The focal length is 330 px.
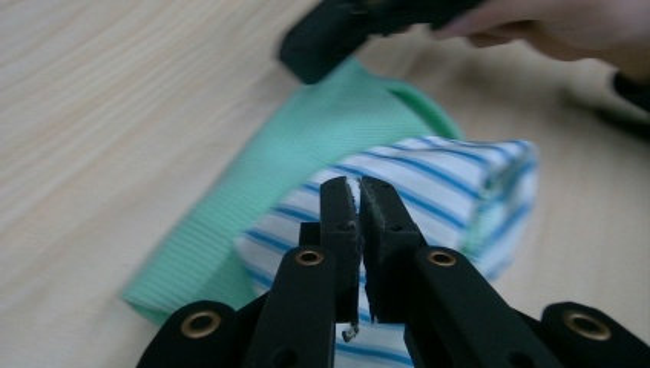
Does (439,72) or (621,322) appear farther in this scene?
(439,72)

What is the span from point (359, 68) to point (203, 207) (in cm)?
12.6

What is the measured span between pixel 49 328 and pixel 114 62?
0.465 feet

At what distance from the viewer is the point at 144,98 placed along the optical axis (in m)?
0.182

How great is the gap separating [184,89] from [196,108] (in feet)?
0.050

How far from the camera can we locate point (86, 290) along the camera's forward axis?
0.135 meters

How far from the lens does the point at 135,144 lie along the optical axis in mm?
168

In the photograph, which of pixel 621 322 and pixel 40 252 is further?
pixel 621 322

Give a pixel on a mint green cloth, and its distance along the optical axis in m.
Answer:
[330, 138], 0.180 m

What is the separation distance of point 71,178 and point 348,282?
149 mm

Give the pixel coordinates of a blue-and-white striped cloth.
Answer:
(451, 180)

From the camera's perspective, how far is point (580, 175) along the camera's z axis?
22.0 cm

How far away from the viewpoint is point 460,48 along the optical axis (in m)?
0.259

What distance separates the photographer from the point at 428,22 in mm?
137

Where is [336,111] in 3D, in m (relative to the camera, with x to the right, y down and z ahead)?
(0.006, -0.042, 0.189)

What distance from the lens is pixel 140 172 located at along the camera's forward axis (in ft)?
0.532

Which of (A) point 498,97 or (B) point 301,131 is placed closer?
(B) point 301,131

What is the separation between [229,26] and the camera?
22.1 cm

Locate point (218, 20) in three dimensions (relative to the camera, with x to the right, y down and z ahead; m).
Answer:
(-0.072, -0.110, 0.222)
